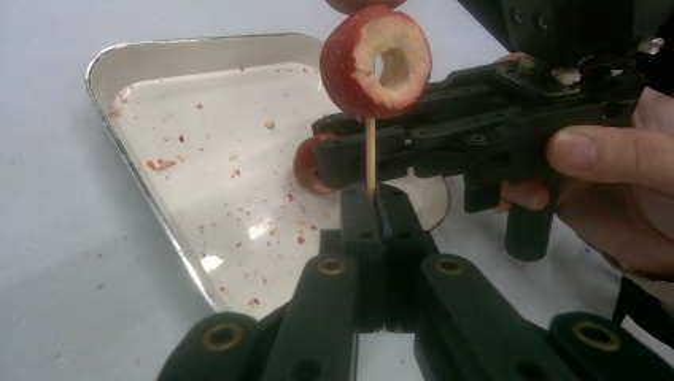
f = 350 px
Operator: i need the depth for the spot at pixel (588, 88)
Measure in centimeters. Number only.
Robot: 14.4
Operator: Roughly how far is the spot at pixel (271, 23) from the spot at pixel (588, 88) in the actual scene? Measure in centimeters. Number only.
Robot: 20.0
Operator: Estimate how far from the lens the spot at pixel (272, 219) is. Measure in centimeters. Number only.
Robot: 15.8
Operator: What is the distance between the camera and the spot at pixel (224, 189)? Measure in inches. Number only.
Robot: 6.1
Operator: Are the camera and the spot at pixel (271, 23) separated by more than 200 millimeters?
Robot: Yes.
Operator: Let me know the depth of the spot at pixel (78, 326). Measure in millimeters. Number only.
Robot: 110
